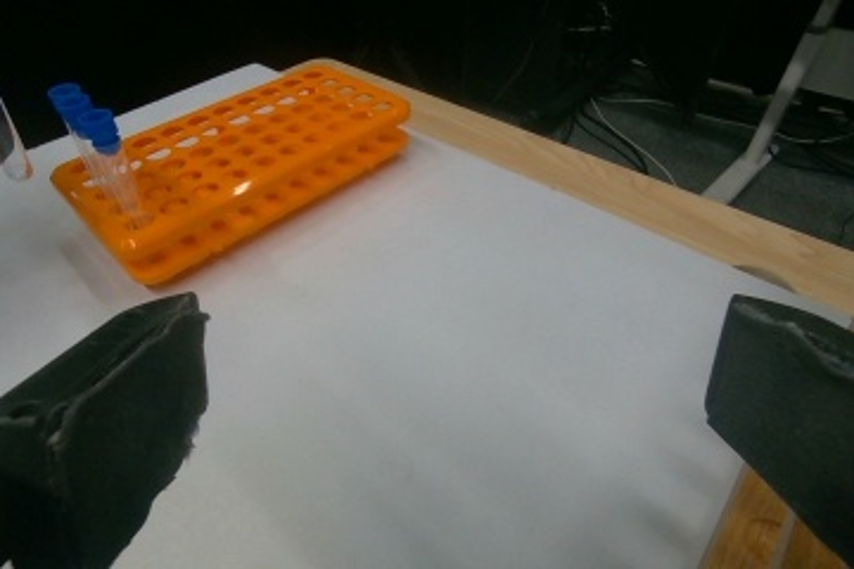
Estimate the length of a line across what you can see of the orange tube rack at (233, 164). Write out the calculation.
Real size ≈ 24.2 cm
Opposite edges: (93, 231), (406, 102)
Apparent size = √((406 − 93)² + (231 − 102)²) = 339 px
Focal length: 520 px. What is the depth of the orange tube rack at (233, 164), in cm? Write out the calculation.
Depth = focal length × real size / apparent size = 520 × 24.2 / 339 = 37.1 cm
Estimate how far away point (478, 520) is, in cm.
22.5
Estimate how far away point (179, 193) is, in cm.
33.2
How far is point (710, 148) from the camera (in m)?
1.601
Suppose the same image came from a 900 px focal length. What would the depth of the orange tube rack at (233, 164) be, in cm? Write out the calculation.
Depth = focal length × real size / apparent size = 900 × 24.2 / 339 = 64.2 cm
